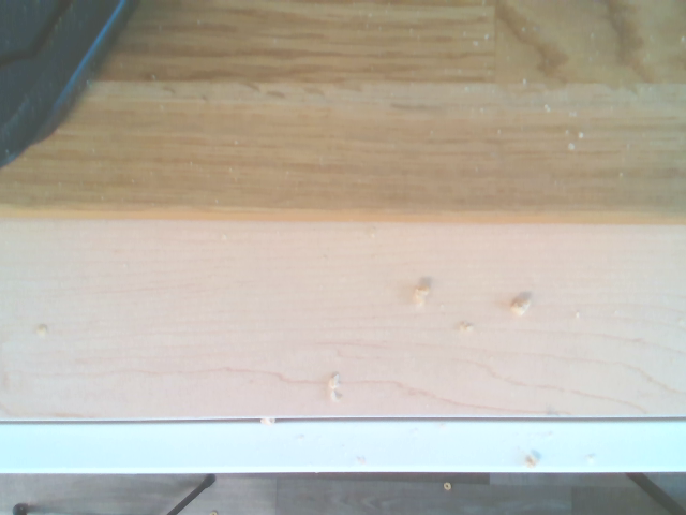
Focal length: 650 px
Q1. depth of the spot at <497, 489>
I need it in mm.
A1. ~826 mm

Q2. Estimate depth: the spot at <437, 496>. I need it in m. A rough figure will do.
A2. ~0.83 m

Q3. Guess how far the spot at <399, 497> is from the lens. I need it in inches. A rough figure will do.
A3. ~33 in

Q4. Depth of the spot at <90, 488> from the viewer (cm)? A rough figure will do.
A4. ~85 cm

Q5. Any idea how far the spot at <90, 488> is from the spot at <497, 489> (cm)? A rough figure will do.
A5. ~52 cm

